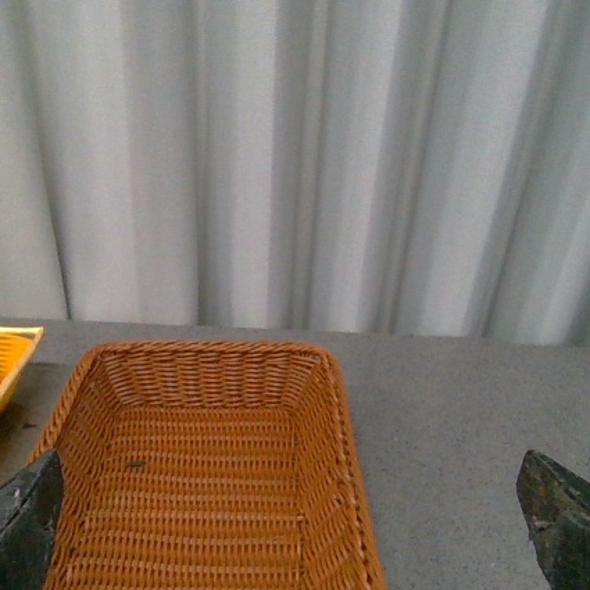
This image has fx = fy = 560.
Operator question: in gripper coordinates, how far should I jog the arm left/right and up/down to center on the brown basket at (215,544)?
left: 0.022 metres; down: 0.262 metres
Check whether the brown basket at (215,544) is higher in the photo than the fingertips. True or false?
false
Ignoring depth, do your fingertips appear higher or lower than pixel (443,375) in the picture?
lower
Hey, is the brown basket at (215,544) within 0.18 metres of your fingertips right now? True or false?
false
